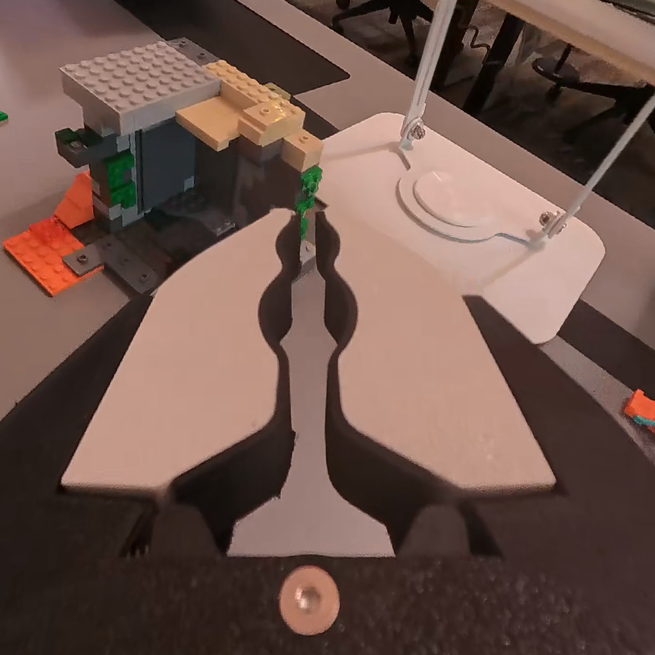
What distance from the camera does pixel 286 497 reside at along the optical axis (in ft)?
0.784

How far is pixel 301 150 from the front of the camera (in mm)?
249

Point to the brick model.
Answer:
(176, 141)

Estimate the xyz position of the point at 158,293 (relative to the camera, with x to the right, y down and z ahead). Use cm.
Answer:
(-3.3, -0.7, 9.5)

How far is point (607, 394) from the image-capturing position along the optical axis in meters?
0.320

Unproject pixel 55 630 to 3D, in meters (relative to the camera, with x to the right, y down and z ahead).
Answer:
(-0.026, 0.028, 0.052)

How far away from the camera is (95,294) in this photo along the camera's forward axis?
0.893ft

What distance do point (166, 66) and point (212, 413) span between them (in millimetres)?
243

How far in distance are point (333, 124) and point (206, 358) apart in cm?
39.4

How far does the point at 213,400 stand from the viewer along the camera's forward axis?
77mm

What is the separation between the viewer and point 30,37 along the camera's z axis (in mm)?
400

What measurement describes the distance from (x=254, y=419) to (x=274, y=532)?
171 millimetres

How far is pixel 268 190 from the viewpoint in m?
0.282

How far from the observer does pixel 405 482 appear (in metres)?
0.070
